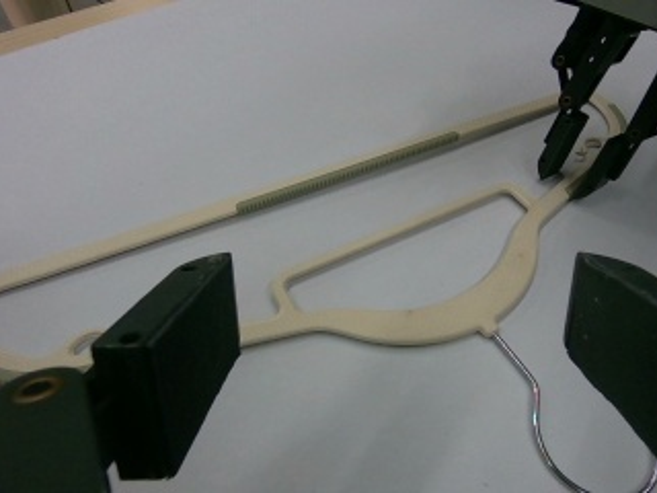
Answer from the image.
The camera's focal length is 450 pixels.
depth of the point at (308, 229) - 23.7 centimetres
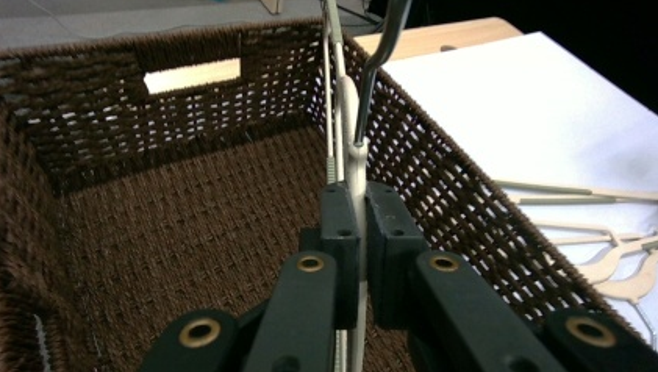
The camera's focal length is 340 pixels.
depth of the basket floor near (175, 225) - 27.4 centimetres
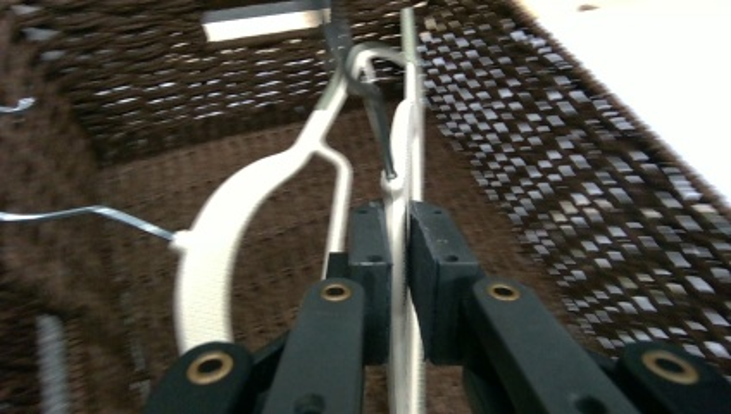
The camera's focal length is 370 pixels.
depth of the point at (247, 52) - 24.1 centimetres
